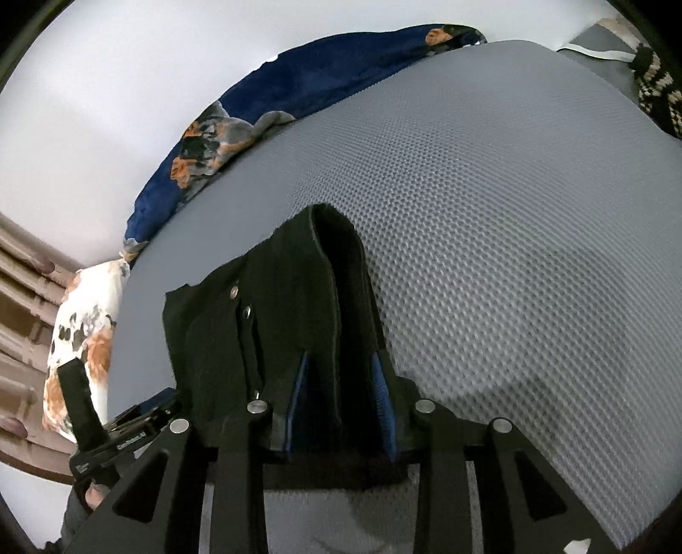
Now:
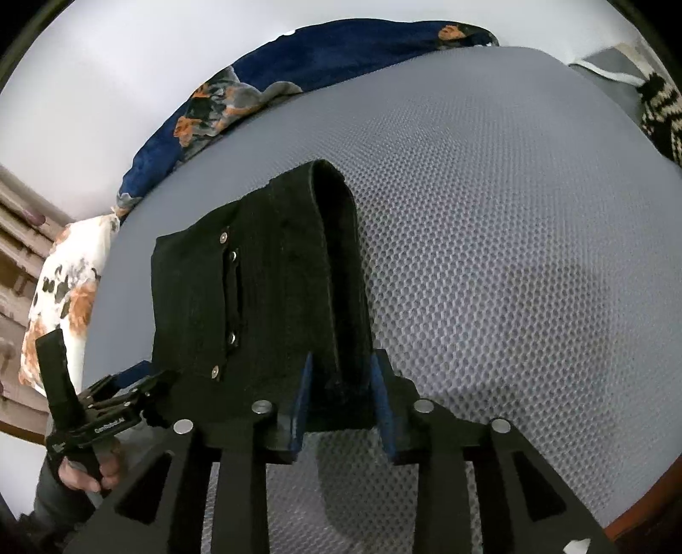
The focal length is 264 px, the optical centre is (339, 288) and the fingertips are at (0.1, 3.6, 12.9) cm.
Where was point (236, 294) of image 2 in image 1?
[254, 353]
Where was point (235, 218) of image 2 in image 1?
[244, 272]
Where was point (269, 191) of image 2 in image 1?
[273, 244]
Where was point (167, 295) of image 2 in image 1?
[183, 355]
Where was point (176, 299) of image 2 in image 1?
[191, 359]
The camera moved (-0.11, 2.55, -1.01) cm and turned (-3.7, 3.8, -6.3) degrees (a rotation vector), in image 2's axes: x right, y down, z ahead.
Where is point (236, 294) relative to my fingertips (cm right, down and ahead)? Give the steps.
Same point in image 1: (254, 353)
Lens distortion: too large to triangulate
Depth by eye ≈ 18.2 cm
Right of the camera ≈ -7.5 cm
Down from the camera ≈ 0.4 cm
From the fingertips = (right, down, depth) − fingertips = (-7.5, 0.4, 18.2) − (0.1, 3.6, 12.9) = (-7.6, -3.2, 5.3) cm
Between the fingers? no
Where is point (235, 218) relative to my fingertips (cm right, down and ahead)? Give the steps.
Same point in image 1: (244, 272)
Lens distortion: too large to triangulate
Depth by eye ≈ 19.8 cm
Right of the camera ≈ -8.5 cm
Down from the camera ≈ -5.7 cm
From the fingertips = (right, down, depth) − fingertips = (-8.5, -5.7, 19.8) − (0.1, 3.6, 12.9) = (-8.6, -9.3, 6.9) cm
Between the fingers? no
